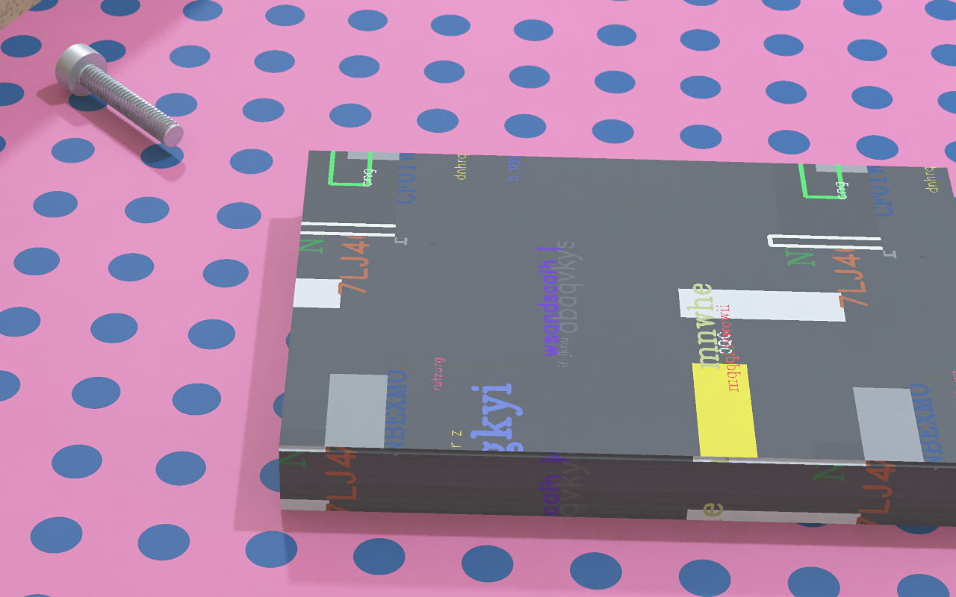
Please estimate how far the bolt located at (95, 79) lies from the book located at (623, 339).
20.9 cm
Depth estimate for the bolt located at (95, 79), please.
Maybe 77.9 cm.
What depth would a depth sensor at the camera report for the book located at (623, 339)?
Estimated at 67.1 cm.
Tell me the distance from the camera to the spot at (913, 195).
72.5 cm from the camera.
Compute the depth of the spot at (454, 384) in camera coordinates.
Maybe 65.4 cm.
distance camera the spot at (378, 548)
Somewhere near 63.7 cm.
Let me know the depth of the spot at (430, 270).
About 69.1 cm.
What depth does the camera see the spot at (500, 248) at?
Looks like 70.0 cm.
